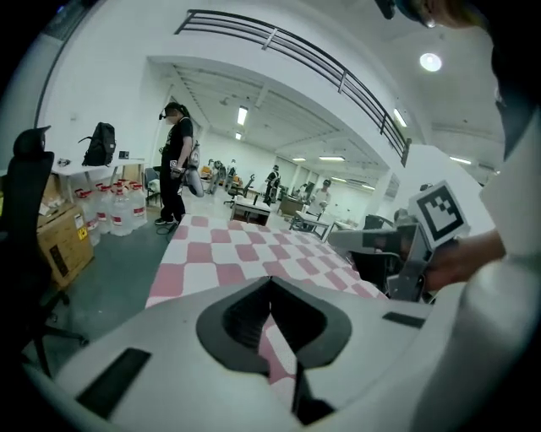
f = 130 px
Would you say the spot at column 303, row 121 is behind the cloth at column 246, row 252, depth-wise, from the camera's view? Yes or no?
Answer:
yes
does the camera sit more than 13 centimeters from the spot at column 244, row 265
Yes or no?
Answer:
yes
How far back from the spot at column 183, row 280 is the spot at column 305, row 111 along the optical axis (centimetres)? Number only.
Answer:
203.7
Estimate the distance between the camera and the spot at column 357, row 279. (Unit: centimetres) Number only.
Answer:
41.6
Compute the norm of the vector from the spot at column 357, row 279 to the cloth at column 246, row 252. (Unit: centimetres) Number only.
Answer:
44.7
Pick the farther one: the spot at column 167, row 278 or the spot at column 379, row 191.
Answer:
spot at column 379, row 191
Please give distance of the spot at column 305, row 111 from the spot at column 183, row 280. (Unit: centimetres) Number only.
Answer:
326.1
